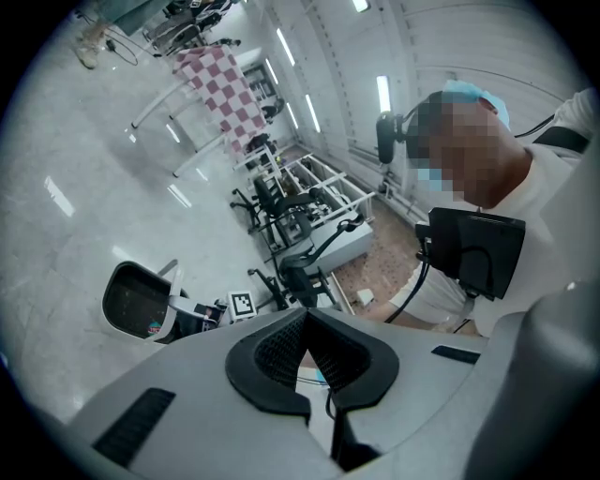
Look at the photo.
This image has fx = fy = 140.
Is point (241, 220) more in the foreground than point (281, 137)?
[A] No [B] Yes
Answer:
[B] Yes
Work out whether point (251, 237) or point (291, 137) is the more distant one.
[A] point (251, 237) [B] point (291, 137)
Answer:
[B] point (291, 137)
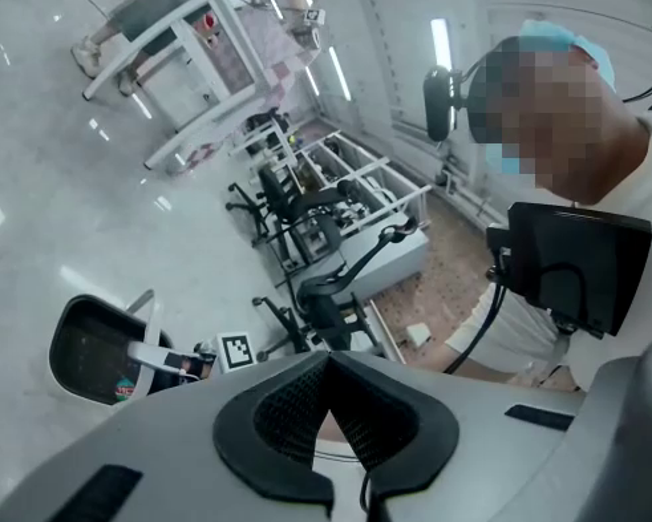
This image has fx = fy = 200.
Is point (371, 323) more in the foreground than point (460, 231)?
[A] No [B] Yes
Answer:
[B] Yes
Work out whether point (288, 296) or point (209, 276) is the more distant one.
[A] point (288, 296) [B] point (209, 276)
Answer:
[A] point (288, 296)
